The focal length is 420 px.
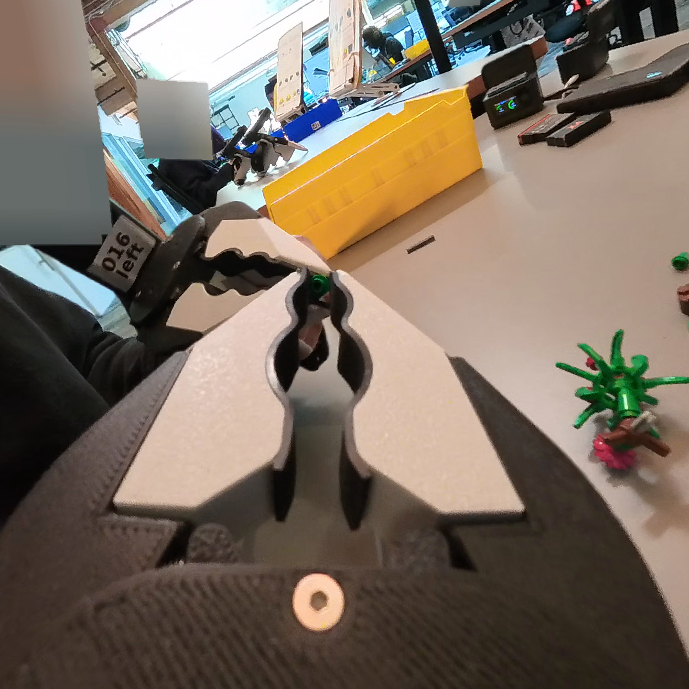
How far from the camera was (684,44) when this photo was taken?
1.792 feet

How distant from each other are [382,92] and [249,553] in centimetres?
151.1

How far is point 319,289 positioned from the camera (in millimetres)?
152

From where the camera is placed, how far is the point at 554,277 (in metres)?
0.30

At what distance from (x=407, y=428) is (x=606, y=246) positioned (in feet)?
0.95

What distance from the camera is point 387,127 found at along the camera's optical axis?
67.5 centimetres

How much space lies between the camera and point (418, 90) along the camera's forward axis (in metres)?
1.14

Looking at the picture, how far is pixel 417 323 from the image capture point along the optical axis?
1.103 ft

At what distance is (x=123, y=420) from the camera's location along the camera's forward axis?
7.7cm

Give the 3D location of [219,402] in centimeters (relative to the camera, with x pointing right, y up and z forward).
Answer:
(-2.4, -1.1, 8.2)

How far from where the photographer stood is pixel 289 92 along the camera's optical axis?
7.616 ft

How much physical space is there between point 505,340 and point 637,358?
8.9cm

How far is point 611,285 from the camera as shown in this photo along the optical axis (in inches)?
10.50

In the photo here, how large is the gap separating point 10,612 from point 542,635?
0.209ft

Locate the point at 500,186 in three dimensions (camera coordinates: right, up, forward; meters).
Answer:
(0.174, 0.181, 0.470)

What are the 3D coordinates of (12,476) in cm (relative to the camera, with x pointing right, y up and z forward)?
(-18.8, -7.2, 23.6)

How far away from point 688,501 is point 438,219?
379mm

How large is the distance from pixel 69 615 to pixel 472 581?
0.05m
